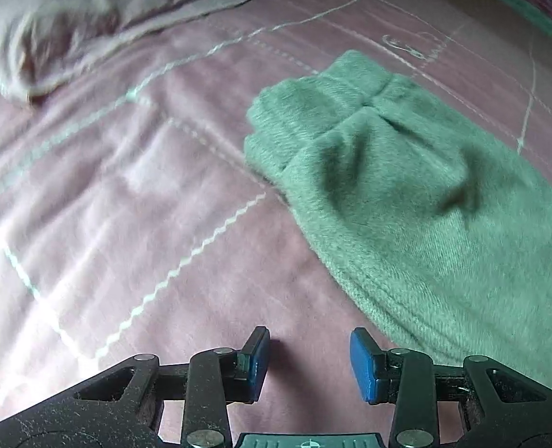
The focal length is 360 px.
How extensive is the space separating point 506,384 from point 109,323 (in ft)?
0.598

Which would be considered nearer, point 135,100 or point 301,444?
point 301,444

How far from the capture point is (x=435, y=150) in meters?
0.257

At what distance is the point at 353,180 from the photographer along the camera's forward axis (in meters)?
0.221

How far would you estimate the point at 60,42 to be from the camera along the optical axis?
0.279 metres

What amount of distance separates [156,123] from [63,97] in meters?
0.101

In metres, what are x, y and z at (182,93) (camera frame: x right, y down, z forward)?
(-0.081, -0.112, 0.285)

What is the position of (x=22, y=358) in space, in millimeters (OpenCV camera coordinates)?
(-146, 71, 152)

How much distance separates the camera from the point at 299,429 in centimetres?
15.9

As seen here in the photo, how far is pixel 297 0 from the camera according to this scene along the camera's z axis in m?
0.451

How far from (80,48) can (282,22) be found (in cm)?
24.5

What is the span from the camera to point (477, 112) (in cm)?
35.7

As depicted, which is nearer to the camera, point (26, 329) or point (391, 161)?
point (26, 329)

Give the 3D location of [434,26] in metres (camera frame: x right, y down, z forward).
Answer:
(0.257, -0.342, 0.492)

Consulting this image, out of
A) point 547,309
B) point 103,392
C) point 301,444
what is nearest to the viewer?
point 301,444

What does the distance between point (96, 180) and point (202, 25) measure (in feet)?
0.815

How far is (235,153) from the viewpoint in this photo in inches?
9.88

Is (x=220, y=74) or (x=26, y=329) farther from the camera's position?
(x=220, y=74)

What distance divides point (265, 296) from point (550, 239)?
26.0cm

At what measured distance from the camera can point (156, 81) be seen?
29.0 cm

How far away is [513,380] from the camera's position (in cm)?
7.1

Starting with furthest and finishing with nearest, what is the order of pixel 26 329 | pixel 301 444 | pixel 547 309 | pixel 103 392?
pixel 547 309
pixel 26 329
pixel 103 392
pixel 301 444
